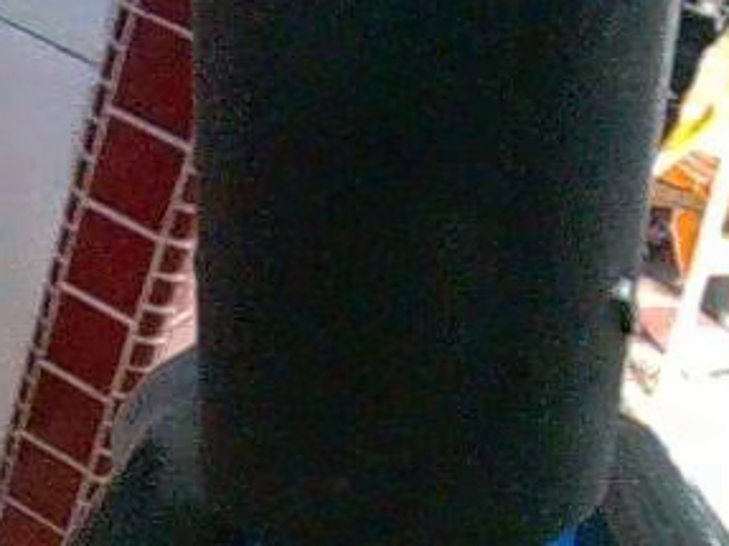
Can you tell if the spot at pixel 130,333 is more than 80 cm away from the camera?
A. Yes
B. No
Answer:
B.
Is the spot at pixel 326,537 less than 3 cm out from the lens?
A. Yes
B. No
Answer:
B.
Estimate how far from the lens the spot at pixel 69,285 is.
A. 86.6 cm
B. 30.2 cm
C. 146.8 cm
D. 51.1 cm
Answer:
D.
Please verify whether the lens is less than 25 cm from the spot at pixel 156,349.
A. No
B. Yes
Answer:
A.
